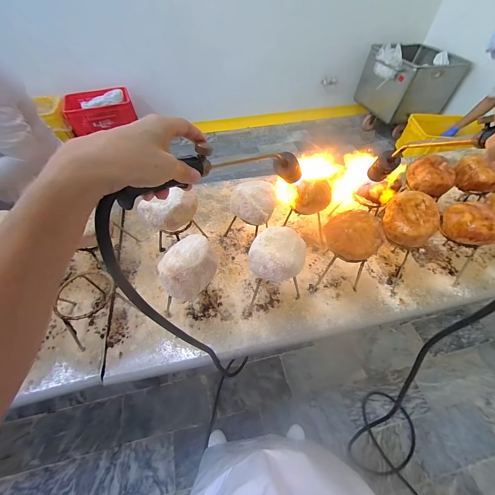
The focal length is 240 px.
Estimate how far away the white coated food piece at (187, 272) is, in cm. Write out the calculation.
Edges: (164, 291), (211, 245)
Physical span ≈ 13.6 cm
Span in the image = sqrt((211 - 164)^2 + (291 - 245)^2) = 66 px
Depth = focal length * physical span / span in the image = 240 * 13.6 / 66 = 49.5 cm
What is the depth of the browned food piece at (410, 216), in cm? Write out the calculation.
Edges: (409, 190), (409, 250)
Physical span ≈ 15.7 cm
Span in the image = 250 - 190 = 60 px
Depth = focal length * physical span / span in the image = 240 * 15.7 / 60 = 62.8 cm
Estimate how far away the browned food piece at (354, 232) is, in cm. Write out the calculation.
Edges: (324, 235), (384, 235)
Physical span ≈ 14.2 cm
Span in the image = 384 - 324 = 60 px
Depth = focal length * physical span / span in the image = 240 * 14.2 / 60 = 56.8 cm
